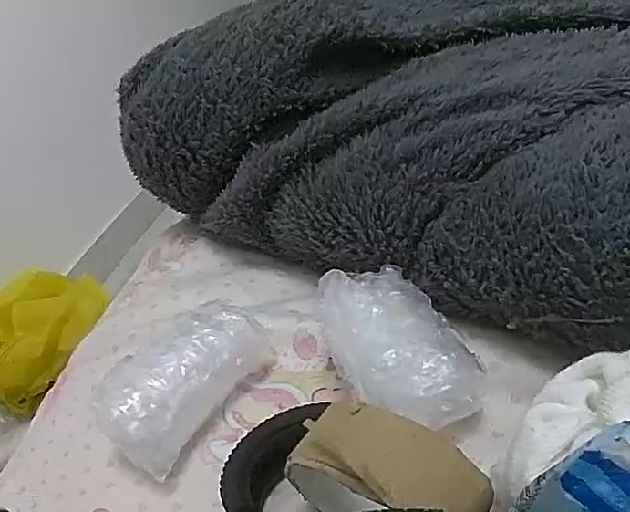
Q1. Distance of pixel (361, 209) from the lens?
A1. 21.3 cm

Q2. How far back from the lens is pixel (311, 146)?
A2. 23.7 cm

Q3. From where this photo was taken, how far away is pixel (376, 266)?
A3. 21.5 cm

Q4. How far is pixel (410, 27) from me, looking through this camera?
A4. 24.2 cm

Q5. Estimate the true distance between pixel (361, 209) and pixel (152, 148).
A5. 15.2 cm

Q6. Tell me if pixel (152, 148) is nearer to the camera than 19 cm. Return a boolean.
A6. false

